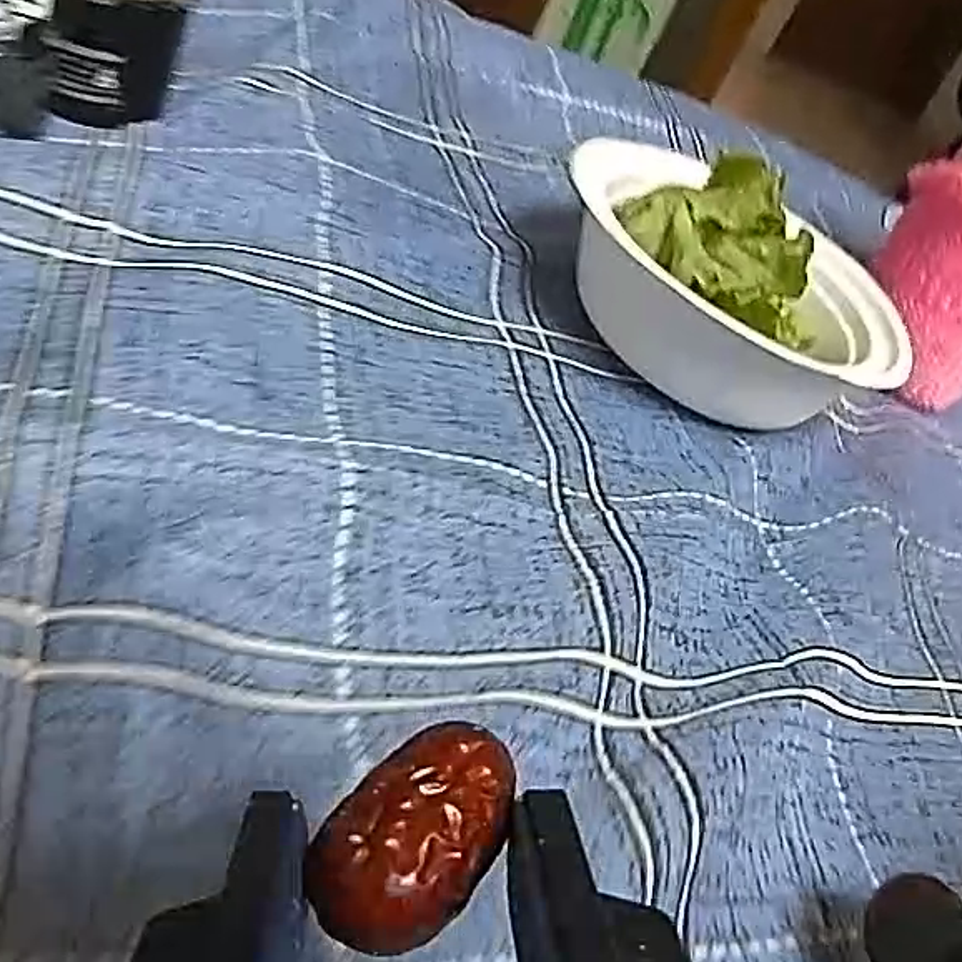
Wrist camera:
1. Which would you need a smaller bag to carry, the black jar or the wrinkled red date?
The wrinkled red date
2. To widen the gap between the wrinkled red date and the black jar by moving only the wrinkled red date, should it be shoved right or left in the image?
Right
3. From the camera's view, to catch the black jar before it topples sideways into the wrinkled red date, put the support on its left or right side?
Right
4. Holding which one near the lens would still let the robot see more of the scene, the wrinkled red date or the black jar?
The wrinkled red date
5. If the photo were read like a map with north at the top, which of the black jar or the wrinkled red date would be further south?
The wrinkled red date
